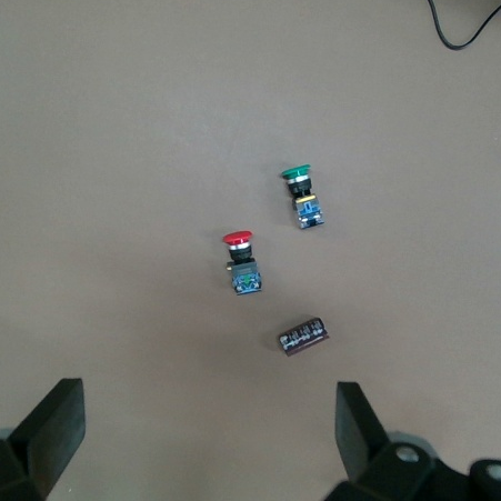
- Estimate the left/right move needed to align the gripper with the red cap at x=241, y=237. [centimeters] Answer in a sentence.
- Relative to the jaws, the side-to-side position of the red cap at x=241, y=237 is 1.3 centimeters right.
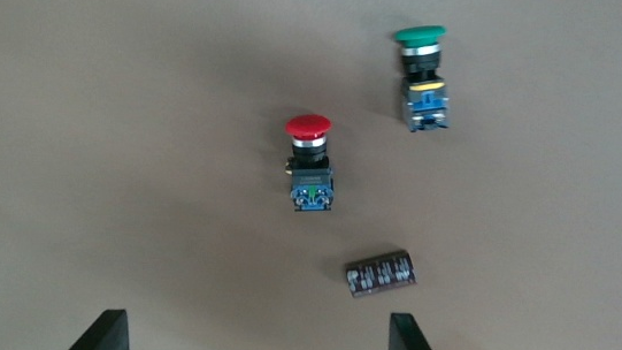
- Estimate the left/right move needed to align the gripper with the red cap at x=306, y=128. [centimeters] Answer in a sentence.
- Relative to the jaws, the side-to-side position of the red cap at x=306, y=128 is 2.4 centimeters right.
